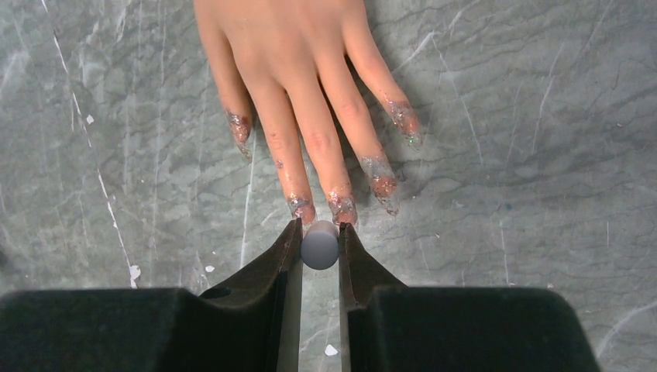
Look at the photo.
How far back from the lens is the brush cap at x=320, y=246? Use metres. 0.128
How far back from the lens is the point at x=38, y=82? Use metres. 0.256
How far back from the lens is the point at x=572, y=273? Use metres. 0.171
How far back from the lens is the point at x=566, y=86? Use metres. 0.150
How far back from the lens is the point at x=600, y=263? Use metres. 0.165
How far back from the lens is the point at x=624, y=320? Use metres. 0.169
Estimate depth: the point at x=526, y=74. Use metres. 0.154
